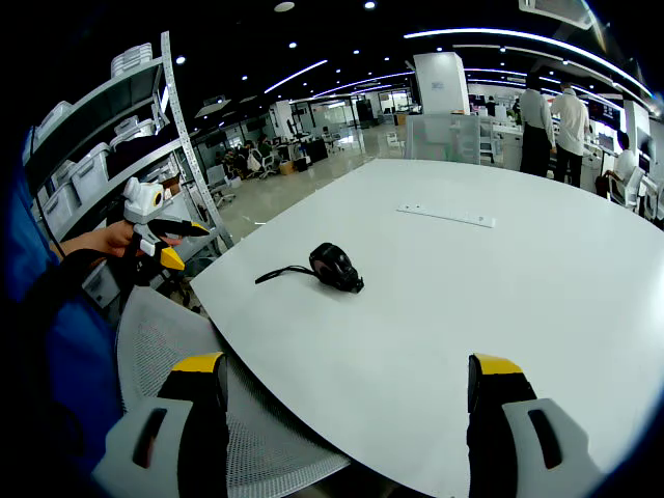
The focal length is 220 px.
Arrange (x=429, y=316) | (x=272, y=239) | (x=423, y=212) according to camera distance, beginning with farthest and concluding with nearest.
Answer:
(x=272, y=239) → (x=423, y=212) → (x=429, y=316)

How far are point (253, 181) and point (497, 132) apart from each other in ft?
16.765

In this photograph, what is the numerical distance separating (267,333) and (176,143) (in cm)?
103.8

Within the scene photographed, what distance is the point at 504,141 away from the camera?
198.9 centimetres

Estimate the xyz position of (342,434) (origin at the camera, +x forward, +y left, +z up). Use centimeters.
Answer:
(21.4, -0.2, -23.2)

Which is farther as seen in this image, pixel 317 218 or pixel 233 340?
pixel 317 218

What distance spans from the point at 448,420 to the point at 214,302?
0.554 meters

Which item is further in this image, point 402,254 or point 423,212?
point 423,212

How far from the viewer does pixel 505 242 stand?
0.418 metres

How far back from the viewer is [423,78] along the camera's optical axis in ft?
12.803

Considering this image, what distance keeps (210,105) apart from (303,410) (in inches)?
243.56

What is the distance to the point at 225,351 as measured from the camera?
1.230 feet

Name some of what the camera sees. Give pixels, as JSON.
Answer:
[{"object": "shelf", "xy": [156, 155]}]

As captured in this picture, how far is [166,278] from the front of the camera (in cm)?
87.8

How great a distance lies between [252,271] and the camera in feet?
1.836

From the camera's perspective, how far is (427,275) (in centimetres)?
40.7

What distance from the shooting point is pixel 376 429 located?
212mm

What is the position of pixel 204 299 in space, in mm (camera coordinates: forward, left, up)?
(510, 370, -123)
